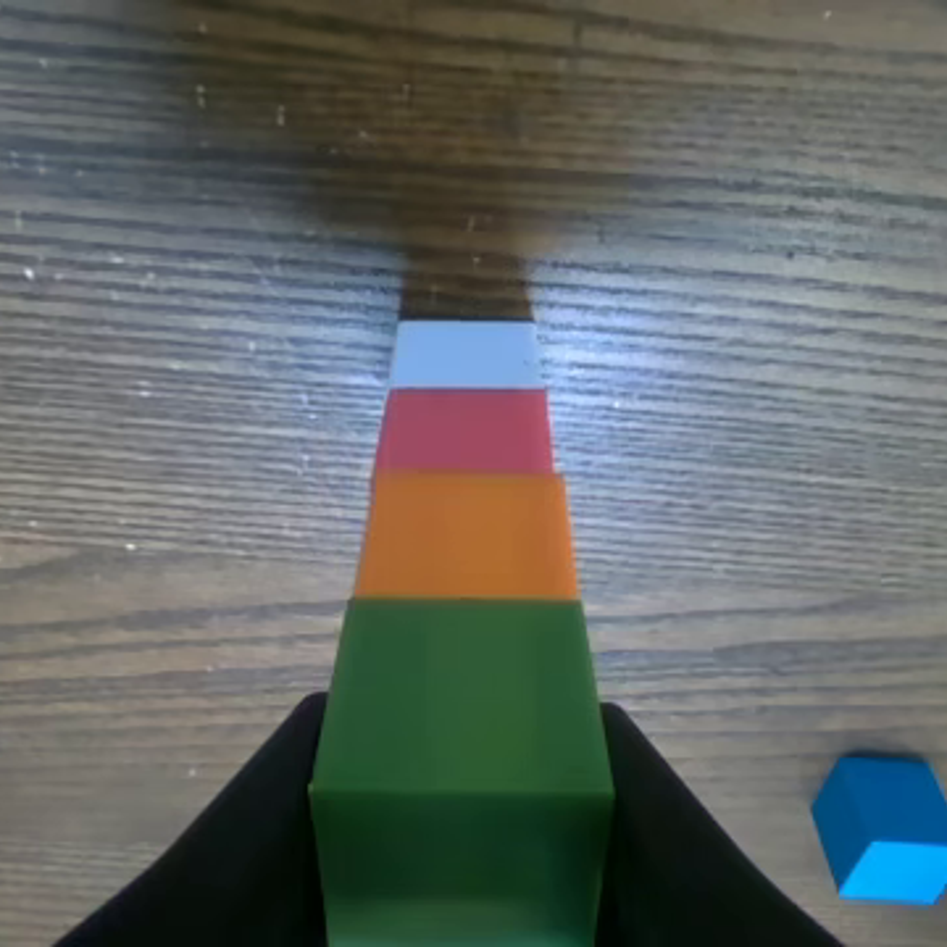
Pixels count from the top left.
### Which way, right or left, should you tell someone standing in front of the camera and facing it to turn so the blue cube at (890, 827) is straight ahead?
left

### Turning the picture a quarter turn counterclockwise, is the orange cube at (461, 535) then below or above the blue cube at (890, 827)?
below

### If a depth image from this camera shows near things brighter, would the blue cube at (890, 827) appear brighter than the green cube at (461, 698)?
no

